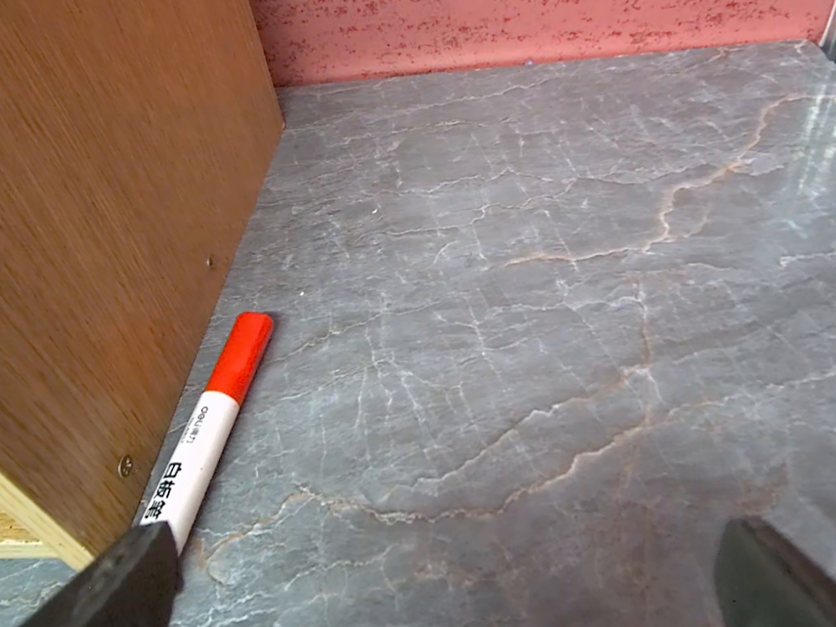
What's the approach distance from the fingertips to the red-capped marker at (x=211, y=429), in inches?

Approx. 3.9 in.

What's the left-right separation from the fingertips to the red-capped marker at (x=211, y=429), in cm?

8.5 cm to the left, roughly.

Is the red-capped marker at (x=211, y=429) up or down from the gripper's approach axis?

Shift down.

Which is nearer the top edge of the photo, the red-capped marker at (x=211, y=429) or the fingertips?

The red-capped marker at (x=211, y=429) is closer to the top edge than the fingertips.

